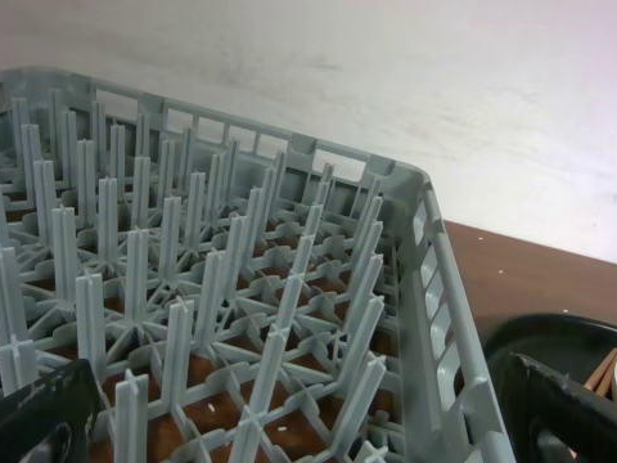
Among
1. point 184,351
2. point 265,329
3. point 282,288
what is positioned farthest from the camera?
point 282,288

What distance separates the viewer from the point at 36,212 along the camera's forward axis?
381 millimetres

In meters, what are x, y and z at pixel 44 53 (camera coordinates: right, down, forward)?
(-0.375, -0.253, 0.583)

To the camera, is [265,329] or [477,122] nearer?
[265,329]

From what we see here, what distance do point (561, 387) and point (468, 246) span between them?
1.759 feet

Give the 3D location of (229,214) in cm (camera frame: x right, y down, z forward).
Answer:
(-9.3, -2.0, 48.8)

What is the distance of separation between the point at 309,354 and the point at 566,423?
0.260 m

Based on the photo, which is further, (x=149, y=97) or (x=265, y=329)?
(x=149, y=97)

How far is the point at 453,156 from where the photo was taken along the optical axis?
597mm

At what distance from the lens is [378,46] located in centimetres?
53.8

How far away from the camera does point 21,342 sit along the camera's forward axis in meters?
0.243

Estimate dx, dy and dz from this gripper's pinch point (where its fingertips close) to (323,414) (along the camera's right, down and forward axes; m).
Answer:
(0.012, 0.090, 0.187)

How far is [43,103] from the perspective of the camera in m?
0.491

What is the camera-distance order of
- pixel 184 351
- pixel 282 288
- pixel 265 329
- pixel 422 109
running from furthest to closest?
pixel 422 109
pixel 282 288
pixel 265 329
pixel 184 351

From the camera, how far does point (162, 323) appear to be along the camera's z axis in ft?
1.004

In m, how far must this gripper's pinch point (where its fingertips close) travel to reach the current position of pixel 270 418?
0.192

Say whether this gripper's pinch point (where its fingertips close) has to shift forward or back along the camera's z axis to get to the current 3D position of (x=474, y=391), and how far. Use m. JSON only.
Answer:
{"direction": "forward", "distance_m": 0.117}

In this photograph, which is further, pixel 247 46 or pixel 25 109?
pixel 247 46

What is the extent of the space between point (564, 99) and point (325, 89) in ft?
1.026

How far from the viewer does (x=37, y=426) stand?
7.4 cm

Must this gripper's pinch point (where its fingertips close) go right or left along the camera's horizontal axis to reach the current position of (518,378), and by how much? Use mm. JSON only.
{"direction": "right", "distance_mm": 47}

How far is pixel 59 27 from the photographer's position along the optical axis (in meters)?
0.564

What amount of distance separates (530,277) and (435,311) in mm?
315

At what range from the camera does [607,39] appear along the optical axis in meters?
0.508

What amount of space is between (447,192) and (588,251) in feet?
0.805

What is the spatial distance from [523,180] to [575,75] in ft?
0.485

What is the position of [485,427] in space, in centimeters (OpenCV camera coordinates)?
(8.2, 9.1, 19.4)
